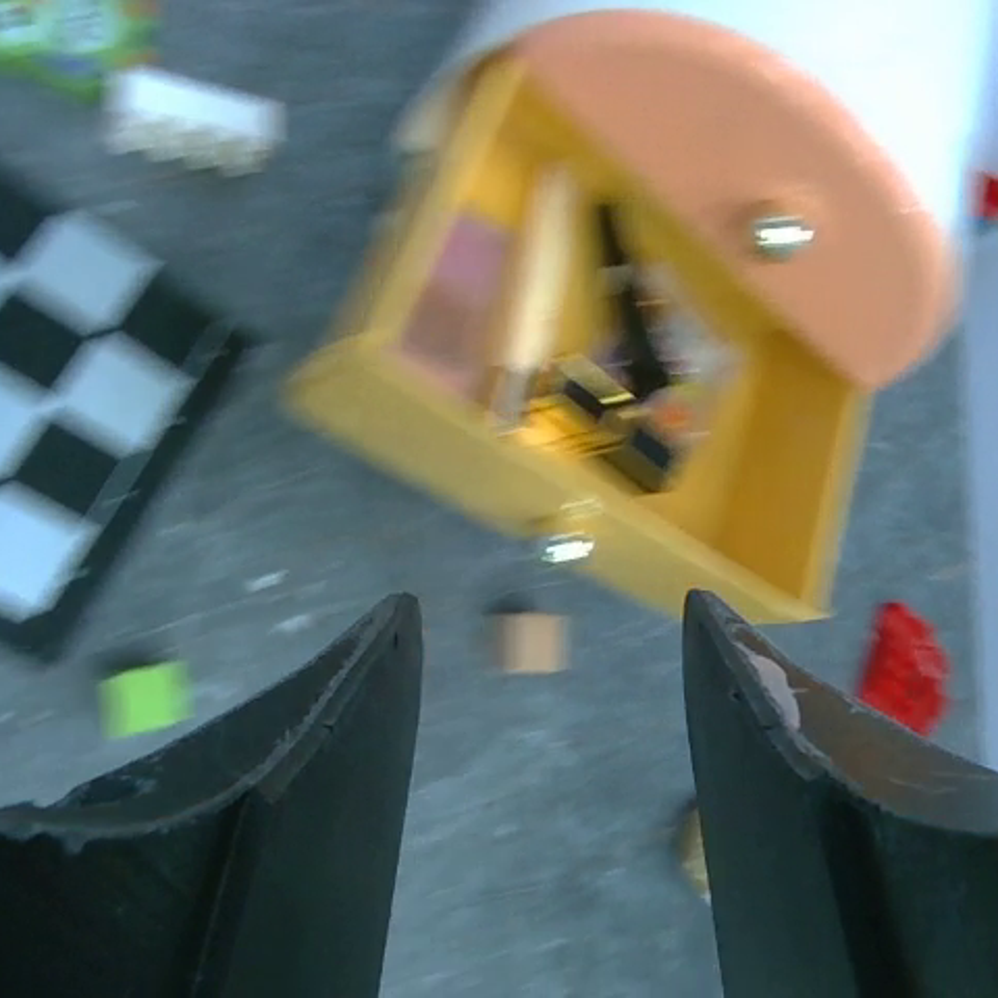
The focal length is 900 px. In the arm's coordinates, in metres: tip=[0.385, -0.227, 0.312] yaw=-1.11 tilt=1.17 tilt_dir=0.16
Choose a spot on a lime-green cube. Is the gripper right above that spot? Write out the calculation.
Lime-green cube: pixel (146, 695)
Where the gripper would land: (156, 654)
Gap right in the picture: about -0.007 m
Gap up in the picture: about -0.017 m
Picture right, in the arm's axes = (cos(yaw), sin(yaw)) = (cos(-1.11), sin(-1.11)) = (0.445, -0.896)
Picture up, in the arm's axes = (-sin(yaw), cos(yaw)) = (0.896, 0.445)
Move = gap right * picture right + gap up * picture up = -0.007 * (0.445, -0.896) + (-0.017) * (0.896, 0.445) = (-0.018, -0.001) m
Goal = tip + move = (0.385, -0.227) + (-0.018, -0.001) = (0.367, -0.228) m
Length of the move = sqrt((-0.018)^2 + (-0.001)^2) = 0.018 m
Lined up (within 0.02 m)? 0.018 < 0.02, so yes
